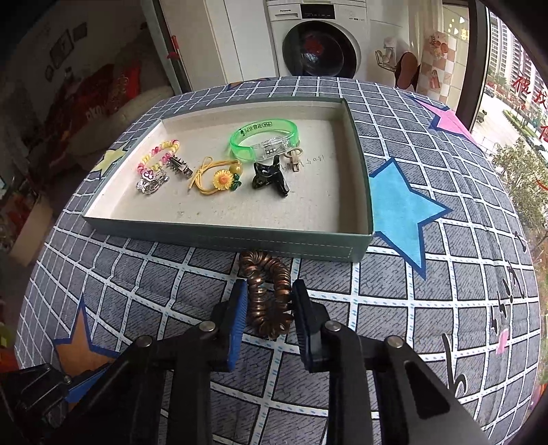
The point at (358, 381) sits 1.9 inches from the camera.
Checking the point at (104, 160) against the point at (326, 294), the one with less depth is the point at (326, 294).
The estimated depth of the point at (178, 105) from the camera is 15.8 inches.
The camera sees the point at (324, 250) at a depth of 5.1 inches.
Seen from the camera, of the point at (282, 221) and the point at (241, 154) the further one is the point at (241, 154).
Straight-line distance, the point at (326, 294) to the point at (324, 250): 1.2 inches.
